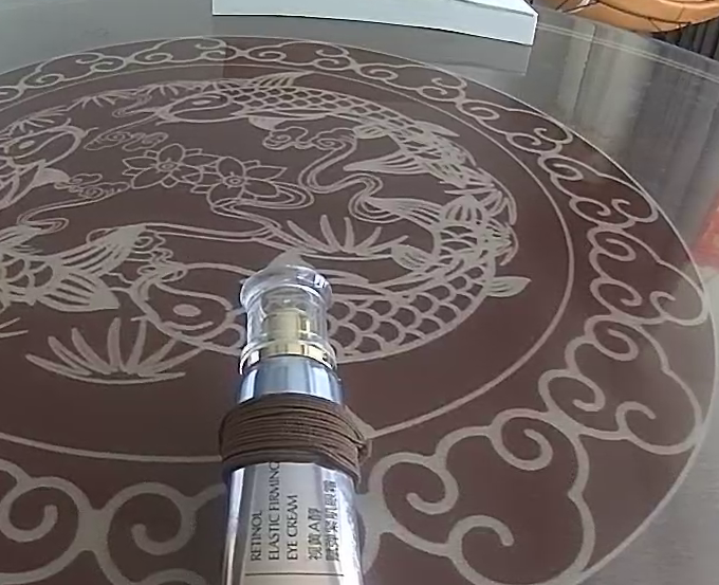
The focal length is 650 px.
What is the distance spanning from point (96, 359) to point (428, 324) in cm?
9.0

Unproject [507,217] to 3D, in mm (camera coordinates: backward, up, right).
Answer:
(-233, 29, 53)

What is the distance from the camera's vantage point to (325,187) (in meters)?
0.231

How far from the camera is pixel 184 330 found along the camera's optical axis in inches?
6.61

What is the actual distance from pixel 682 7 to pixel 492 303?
2.082 meters

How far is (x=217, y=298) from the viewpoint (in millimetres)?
179

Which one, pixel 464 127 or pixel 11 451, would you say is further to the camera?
pixel 464 127

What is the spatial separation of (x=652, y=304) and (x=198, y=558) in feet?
0.552

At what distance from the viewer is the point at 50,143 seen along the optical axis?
0.246 meters

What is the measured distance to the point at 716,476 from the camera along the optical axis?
15.6 centimetres

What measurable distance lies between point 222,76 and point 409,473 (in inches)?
9.21

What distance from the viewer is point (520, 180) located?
0.256 metres

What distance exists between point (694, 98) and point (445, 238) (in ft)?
1.039

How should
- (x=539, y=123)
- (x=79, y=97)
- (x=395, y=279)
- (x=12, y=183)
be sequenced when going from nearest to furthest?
1. (x=395, y=279)
2. (x=12, y=183)
3. (x=79, y=97)
4. (x=539, y=123)

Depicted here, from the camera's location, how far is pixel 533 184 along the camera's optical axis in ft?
0.838

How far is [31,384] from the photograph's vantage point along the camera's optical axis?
0.148m

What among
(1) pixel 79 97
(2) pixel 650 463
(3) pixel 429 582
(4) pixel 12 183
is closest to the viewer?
(3) pixel 429 582

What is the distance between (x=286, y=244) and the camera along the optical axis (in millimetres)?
202

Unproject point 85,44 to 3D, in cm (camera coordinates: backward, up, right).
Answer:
(-34.4, 15.5, -15.1)

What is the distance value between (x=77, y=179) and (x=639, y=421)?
0.665ft

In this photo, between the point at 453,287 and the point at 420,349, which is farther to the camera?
the point at 453,287

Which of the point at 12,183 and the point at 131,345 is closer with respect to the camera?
the point at 131,345

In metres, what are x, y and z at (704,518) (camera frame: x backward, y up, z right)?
(-0.144, -0.051, 0.091)
